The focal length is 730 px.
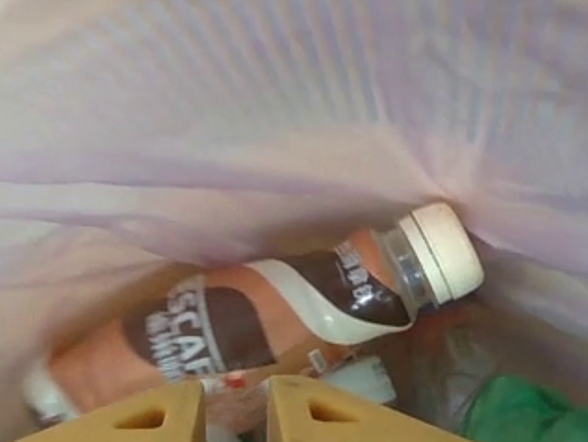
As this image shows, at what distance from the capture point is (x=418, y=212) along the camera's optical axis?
0.25 meters

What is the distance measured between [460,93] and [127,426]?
0.420 feet

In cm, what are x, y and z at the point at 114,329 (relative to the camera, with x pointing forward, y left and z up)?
(25.7, 6.3, -3.8)

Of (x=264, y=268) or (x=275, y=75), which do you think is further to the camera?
(x=264, y=268)

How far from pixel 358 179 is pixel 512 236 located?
0.05 m

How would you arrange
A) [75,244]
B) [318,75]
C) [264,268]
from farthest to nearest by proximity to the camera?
[264,268], [75,244], [318,75]

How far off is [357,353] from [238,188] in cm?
8.8

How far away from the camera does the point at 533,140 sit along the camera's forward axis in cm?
17.6

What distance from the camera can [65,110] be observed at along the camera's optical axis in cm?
16.8

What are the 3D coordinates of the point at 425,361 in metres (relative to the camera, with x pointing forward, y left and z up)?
(0.285, -0.049, -0.052)

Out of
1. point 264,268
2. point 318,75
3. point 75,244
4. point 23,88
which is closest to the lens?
point 23,88

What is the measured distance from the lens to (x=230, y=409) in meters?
0.24

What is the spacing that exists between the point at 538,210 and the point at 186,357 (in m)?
0.12

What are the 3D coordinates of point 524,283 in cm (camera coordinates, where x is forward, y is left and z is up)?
(23.1, -7.0, -1.8)

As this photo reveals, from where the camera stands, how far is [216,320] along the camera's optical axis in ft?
0.81

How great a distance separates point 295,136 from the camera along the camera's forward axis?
207 millimetres

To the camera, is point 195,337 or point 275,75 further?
point 195,337

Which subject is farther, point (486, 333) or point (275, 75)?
point (486, 333)

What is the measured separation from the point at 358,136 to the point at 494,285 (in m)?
0.08

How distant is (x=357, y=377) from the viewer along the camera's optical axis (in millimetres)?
275

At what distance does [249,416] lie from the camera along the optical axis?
242mm

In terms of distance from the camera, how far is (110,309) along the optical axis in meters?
0.26

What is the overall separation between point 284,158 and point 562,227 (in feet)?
0.25
